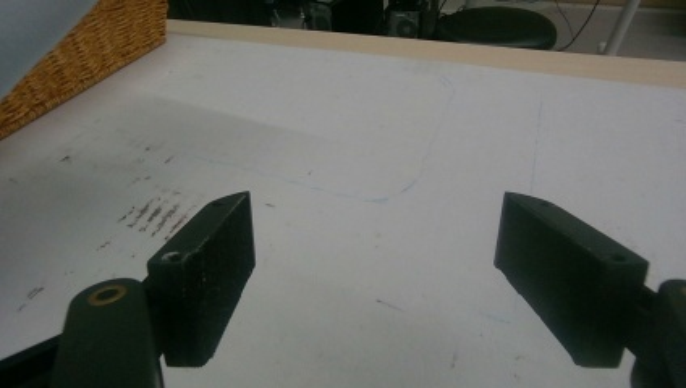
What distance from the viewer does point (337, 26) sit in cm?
151.6

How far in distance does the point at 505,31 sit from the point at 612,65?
2.110ft

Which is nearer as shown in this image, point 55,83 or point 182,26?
point 55,83

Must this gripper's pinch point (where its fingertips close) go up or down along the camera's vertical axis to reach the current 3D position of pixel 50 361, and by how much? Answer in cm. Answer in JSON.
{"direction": "down", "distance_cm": 2.1}

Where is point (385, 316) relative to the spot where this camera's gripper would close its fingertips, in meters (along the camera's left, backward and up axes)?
(-0.013, -0.068, -0.057)

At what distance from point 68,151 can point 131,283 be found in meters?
0.333

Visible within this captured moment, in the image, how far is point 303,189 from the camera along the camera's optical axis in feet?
0.819

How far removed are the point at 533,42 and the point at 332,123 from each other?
78.1cm

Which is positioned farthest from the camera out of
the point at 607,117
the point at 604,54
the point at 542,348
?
the point at 604,54

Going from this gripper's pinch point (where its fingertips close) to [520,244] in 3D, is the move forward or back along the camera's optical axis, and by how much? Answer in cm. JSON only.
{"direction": "back", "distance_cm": 2.1}

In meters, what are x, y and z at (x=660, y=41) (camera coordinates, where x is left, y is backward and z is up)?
(-1.417, -1.559, 0.678)

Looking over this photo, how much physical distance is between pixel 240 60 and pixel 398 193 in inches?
11.09

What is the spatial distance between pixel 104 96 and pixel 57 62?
1.93 inches

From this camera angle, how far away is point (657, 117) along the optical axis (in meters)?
0.263

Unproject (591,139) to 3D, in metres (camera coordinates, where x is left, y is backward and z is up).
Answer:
(-0.181, -0.253, 0.039)

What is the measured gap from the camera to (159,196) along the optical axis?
0.858 ft

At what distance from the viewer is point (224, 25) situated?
0.529m

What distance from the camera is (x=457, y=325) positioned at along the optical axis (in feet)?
0.567

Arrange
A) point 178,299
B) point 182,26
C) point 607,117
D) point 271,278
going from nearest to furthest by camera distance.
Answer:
point 178,299, point 271,278, point 607,117, point 182,26

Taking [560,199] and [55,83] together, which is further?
[55,83]

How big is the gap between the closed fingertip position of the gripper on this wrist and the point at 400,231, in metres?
0.108

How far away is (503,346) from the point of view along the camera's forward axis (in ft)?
0.538

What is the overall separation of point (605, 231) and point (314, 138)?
0.207m

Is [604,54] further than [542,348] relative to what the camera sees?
Yes

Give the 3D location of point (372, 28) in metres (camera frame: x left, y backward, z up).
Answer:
(-0.147, -1.702, 0.802)

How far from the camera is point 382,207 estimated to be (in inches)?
9.09

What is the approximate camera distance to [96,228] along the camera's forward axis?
245 mm
